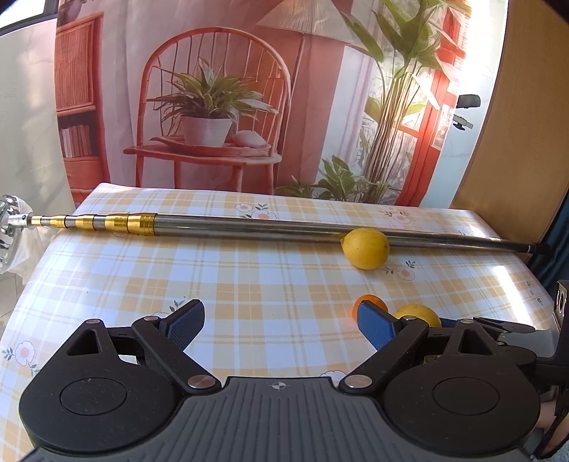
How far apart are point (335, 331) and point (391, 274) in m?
0.14

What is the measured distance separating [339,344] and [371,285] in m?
0.11

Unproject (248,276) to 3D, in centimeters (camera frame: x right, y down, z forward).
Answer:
(-3.7, 4.2, 31.0)

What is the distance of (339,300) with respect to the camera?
0.30m

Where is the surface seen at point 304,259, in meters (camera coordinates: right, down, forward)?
(0.033, 0.025, 0.346)

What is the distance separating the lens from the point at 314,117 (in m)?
0.66

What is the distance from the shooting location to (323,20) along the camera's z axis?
482mm

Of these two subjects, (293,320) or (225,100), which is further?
(225,100)

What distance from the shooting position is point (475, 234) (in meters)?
0.48

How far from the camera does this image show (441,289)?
333 mm

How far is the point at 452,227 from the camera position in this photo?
1.598ft

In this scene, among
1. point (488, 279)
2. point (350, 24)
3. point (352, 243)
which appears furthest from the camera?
point (350, 24)

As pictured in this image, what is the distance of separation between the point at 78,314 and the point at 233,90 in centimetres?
60.6

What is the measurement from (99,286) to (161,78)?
56.8 centimetres

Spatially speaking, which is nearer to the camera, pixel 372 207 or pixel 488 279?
pixel 488 279

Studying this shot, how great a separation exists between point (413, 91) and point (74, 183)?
1.10 meters

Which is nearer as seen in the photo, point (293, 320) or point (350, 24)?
point (293, 320)

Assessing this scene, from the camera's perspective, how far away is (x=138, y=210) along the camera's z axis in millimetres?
380

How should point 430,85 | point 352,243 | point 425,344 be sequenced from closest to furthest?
point 425,344
point 352,243
point 430,85

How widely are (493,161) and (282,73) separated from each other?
0.61 meters

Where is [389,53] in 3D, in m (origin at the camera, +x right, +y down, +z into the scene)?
(0.292, -0.496, 0.535)

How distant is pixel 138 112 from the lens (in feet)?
1.97

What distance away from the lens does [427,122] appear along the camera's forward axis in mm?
653
